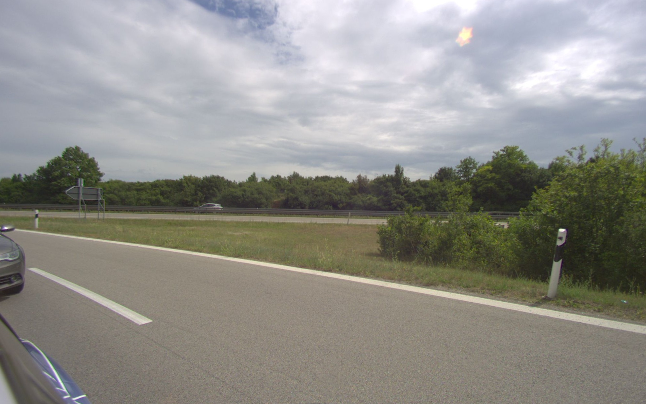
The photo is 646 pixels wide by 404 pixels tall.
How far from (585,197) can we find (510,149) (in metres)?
55.5

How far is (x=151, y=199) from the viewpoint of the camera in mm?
61486

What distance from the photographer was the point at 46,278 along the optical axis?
22.3 ft

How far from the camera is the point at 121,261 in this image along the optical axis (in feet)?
29.1

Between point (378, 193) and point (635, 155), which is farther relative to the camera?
point (378, 193)

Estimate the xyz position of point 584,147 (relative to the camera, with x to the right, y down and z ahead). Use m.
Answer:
(9.47, -1.82, 11.93)

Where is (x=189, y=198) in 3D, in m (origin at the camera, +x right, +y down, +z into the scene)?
(-23.34, -0.48, 61.24)

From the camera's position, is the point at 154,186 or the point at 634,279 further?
the point at 154,186

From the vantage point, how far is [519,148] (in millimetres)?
58735

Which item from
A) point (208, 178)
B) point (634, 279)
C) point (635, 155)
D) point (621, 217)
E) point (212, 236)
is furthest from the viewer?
point (208, 178)

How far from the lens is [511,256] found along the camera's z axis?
10931 millimetres

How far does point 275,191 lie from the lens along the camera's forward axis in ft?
237

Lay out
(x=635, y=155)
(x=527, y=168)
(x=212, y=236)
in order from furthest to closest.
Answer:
(x=527, y=168), (x=212, y=236), (x=635, y=155)

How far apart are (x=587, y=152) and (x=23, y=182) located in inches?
3565

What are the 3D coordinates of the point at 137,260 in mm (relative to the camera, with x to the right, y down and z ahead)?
(-4848, 1551, 9001)

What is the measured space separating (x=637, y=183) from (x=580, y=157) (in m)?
2.71

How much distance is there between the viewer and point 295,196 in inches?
2346

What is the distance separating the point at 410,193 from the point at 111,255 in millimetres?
53948

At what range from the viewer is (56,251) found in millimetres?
10911

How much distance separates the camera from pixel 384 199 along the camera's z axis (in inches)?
2332

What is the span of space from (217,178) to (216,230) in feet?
143

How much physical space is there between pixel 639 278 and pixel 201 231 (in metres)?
21.8

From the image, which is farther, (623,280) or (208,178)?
(208,178)
